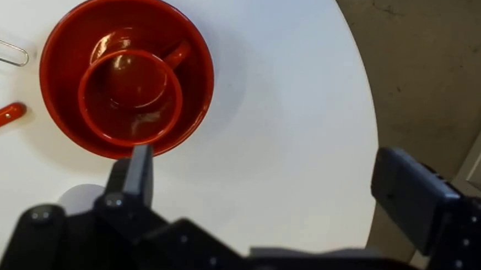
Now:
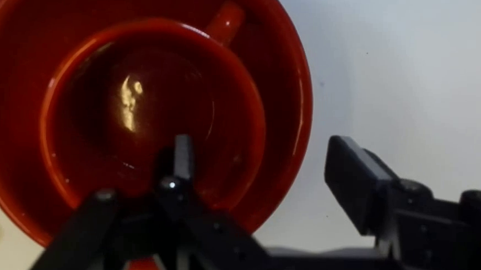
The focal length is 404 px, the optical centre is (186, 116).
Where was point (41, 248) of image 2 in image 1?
[54, 130]
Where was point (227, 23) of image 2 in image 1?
[179, 54]
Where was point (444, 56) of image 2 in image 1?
[298, 86]
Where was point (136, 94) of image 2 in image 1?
[126, 66]
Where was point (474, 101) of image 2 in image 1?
[307, 114]
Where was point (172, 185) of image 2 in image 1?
on the gripper
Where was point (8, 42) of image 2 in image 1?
[67, 29]
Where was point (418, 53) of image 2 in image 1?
[285, 81]
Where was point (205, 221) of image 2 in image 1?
on the gripper
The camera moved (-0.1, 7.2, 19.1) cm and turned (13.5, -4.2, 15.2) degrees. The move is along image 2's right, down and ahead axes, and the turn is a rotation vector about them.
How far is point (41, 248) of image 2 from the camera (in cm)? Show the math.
Same point in image 1: (54, 130)
Lens distortion: small
Corrected for the turn = (54, 130) rotated by (-13.5, 4.2, -15.2) degrees = (102, 257)
Disparity in x = 102 - 41 = 61 px
Pixels from centre = 102 - 186 = -84 px
Depth = (focal length * move right - pixels from centre * move ahead) / disparity = (404 * (-0.1) - (-84) * 19.1) / 61 = (-40.4 - (-1604.4)) / 61 = 1564 / 61 = 25.6 cm
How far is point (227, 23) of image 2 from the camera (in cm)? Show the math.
Same point in image 1: (179, 54)
Lens distortion: small
Corrected for the turn = (179, 54) rotated by (-13.5, 4.2, -15.2) degrees = (205, 149)
Disparity in y = 149 - 23 = 126 px
Pixels from centre = 149 - 116 = 33 px
Depth = (focal length * move down - pixels from centre * move ahead) / disparity = (404 * 7.2 - 33 * 19.1) / 126 = (2908.8 - 630.3) / 126 = 2278.5 / 126 = 18.1 cm
